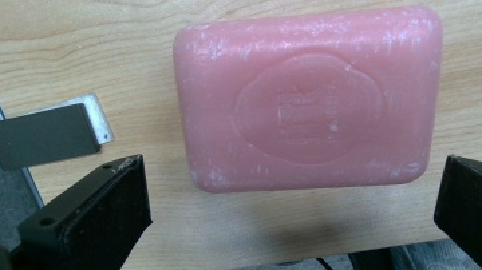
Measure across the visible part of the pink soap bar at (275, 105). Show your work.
Real span ~ 7.2 cm
Endpoints: (183, 114), (436, 92)
Span in the image = sqrt((436 - 183)**2 + (114 - 92)**2) = 254 px
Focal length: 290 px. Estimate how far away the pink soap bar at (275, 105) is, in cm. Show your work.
Depth = focal length * real span / span in the image = 290 * 7.2 / 254 = 8.2 cm
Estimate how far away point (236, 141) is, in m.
0.086
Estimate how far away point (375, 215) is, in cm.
12.2
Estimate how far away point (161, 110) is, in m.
0.114
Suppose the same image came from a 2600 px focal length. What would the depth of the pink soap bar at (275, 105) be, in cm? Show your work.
Depth = focal length * real span / span in the image = 2600 * 7.2 / 254 = 73.7 cm
